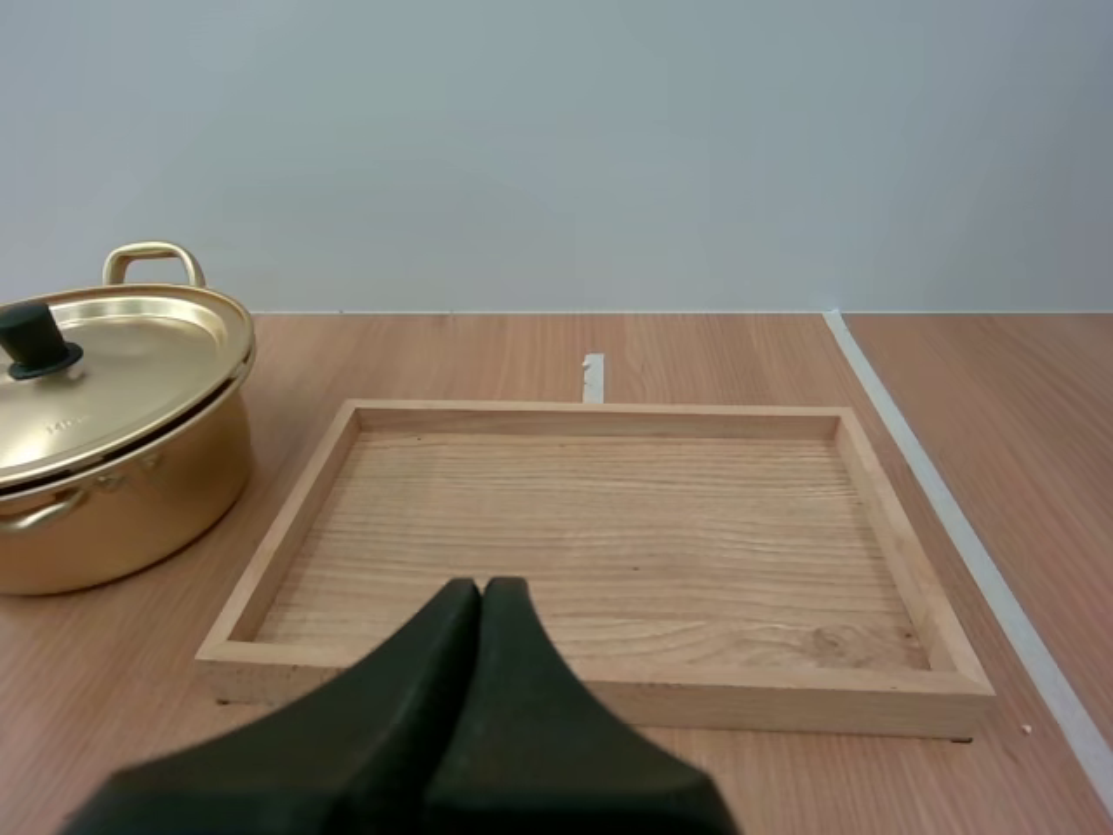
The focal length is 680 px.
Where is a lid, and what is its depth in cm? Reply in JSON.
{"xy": [110, 360], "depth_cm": 29.1}
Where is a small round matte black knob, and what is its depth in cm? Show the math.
Position in the image: (32, 340)
Opposite edges: (28, 303), (49, 373)
Span in the image = √((49 − 28)² + (373 − 303)²) = 73 px
True span ≈ 2.9 cm
Distance = focal length × true span / span in the image = 680 × 2.9 / 73 = 27.0 cm
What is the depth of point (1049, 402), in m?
0.377
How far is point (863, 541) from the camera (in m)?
0.283
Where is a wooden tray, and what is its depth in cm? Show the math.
Position in the image: (724, 564)
Opposite edges: (260, 548), (935, 574)
Span in the image = √((935 − 260)² + (574 − 548)²) = 676 px
True span ≈ 26.0 cm
Distance = focal length × true span / span in the image = 680 × 26.0 / 676 = 26.2 cm
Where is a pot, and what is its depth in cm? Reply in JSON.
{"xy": [126, 442], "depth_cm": 24.8}
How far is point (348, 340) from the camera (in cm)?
46.1
